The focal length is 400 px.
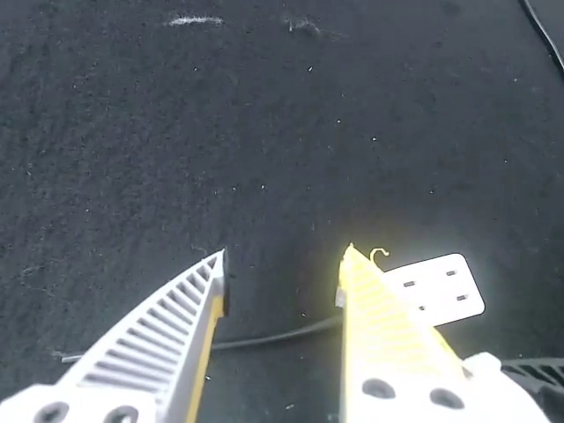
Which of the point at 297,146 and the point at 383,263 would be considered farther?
the point at 297,146

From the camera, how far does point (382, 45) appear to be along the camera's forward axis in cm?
27.6

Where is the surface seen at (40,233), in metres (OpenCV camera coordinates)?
(-0.109, 0.013, 0.190)

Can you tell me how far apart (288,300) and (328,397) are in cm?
4.5

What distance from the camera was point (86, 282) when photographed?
0.184m

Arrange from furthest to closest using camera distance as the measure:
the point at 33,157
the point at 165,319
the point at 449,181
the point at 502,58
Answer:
the point at 502,58
the point at 449,181
the point at 33,157
the point at 165,319

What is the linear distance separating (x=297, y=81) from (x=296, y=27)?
1.87 inches

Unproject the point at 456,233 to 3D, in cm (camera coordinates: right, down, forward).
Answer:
(10.0, 1.5, 21.8)

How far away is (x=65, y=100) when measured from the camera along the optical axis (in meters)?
0.223

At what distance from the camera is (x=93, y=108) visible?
0.223 meters

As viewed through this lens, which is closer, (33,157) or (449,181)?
(33,157)

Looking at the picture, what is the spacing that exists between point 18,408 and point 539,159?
283mm

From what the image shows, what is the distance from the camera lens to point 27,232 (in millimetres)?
190

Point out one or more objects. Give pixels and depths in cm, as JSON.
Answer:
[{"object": "black table", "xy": [265, 106], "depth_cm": 24.0}]

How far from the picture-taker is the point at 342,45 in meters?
0.271

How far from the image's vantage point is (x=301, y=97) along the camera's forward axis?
247mm

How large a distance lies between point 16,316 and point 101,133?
0.324ft

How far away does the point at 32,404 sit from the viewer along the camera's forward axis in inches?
2.67
